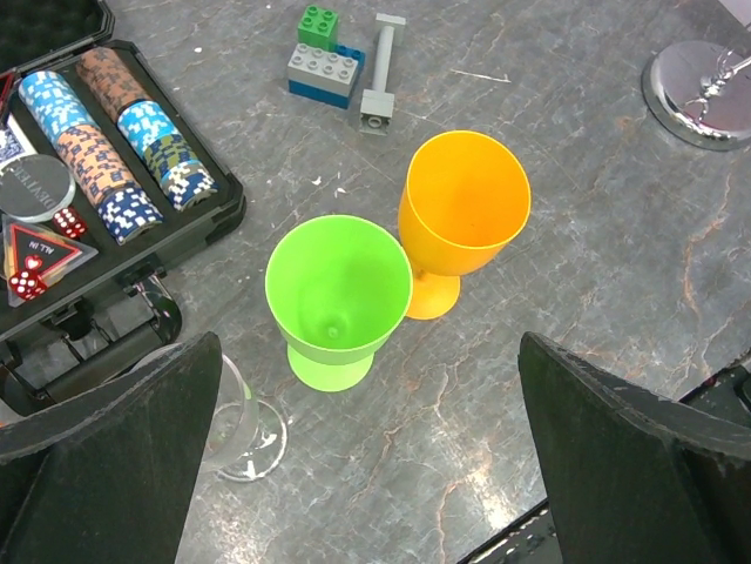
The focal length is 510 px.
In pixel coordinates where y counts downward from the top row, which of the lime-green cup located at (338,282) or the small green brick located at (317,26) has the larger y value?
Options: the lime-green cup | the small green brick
the lime-green cup
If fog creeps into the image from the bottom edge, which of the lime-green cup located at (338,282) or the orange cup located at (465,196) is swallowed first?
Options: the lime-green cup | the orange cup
the lime-green cup
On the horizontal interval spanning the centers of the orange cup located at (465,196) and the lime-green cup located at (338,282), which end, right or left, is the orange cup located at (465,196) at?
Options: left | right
right
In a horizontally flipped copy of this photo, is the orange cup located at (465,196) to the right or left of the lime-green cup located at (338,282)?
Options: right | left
left
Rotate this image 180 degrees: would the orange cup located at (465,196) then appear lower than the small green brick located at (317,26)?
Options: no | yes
no
